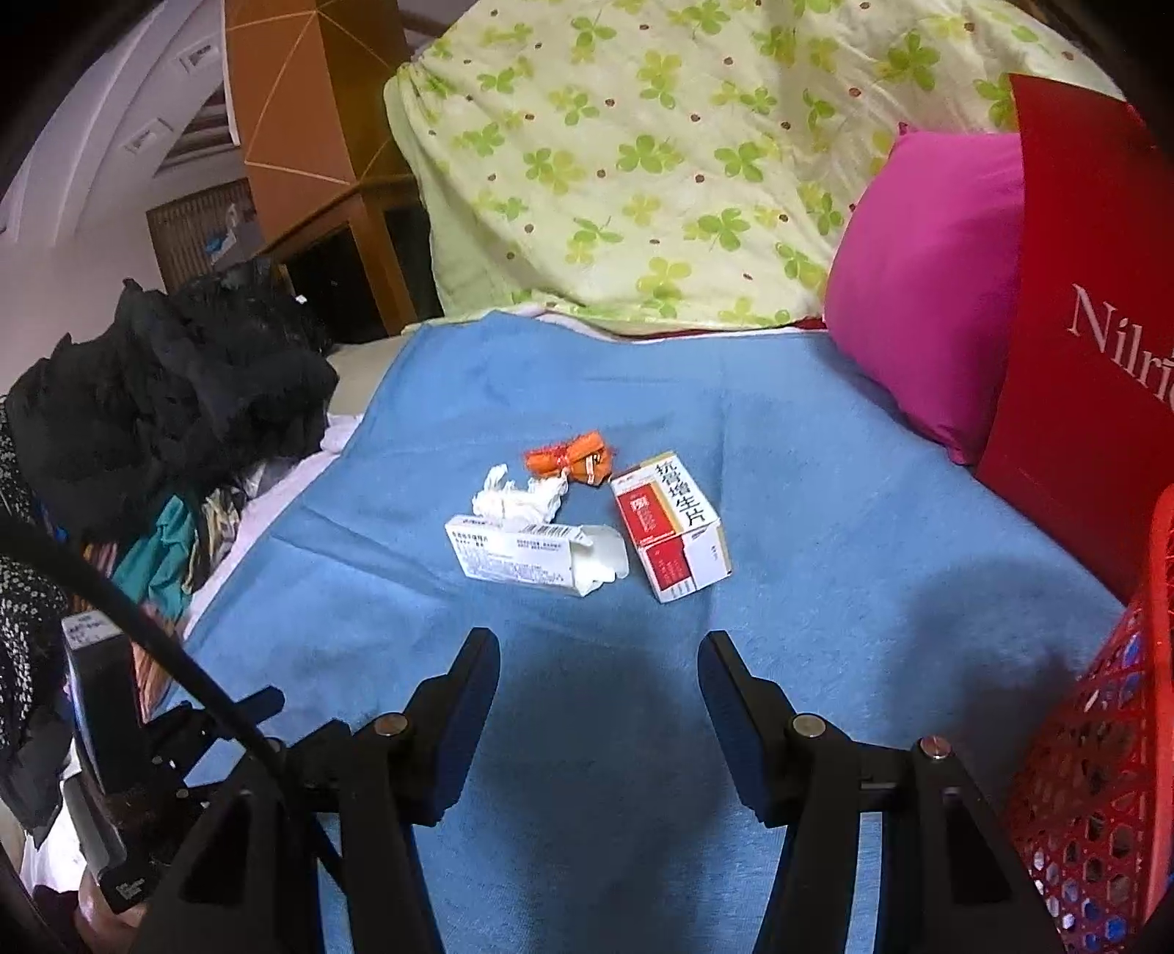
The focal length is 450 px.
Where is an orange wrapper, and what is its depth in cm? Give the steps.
Pixel: (573, 457)
Endpoints: (536, 477), (612, 452)
Size in pixels = √((612 - 536)² + (477 - 452)²) = 80 px
Real size ≈ 6.9 cm
Depth = focal length · real size / size in pixels = 450 · 6.9 / 80 = 38.8 cm
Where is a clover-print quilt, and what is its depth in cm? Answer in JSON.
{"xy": [661, 146], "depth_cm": 66.2}
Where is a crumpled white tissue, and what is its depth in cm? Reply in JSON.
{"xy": [518, 503], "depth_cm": 32.6}
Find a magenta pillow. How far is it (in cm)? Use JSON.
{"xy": [916, 278], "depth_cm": 28.4}
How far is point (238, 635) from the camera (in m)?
0.32
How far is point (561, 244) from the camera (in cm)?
73.4
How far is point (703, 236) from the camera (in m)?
0.71
